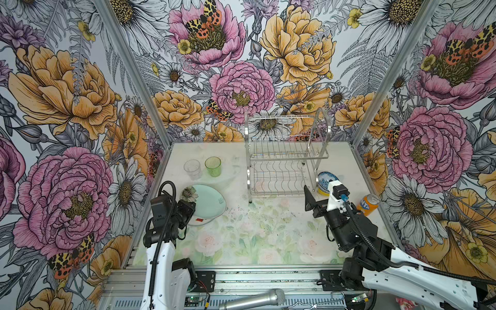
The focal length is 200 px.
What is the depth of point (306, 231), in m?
0.891
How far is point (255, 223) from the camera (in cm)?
91.1
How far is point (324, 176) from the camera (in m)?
1.003
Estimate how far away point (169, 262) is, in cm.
51.2
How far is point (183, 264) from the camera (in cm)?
66.0
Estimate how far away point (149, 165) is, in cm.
107.4
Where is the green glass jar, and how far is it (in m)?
(211, 164), 1.036 m
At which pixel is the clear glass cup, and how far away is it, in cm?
(194, 170), 100.1 cm
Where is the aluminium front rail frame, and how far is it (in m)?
(118, 283), 0.780 m
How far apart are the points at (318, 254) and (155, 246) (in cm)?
65.0
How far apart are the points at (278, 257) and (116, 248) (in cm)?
67.1
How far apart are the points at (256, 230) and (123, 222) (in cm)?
57.8
